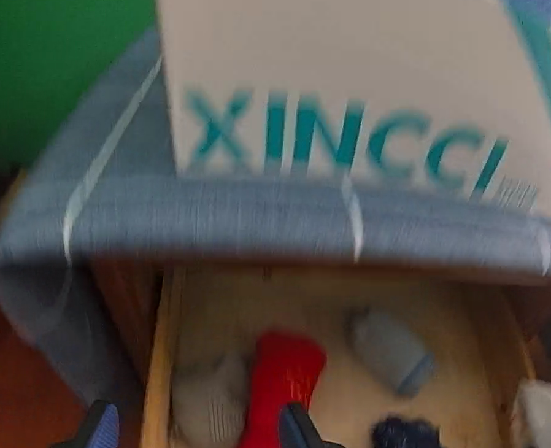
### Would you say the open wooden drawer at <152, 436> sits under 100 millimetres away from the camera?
No.

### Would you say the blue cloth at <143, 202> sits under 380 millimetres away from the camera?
Yes.

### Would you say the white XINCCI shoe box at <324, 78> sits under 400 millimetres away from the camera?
Yes.

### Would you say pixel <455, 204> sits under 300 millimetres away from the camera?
Yes.

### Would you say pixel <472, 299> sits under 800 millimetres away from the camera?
Yes.

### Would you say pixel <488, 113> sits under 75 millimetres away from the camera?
No.

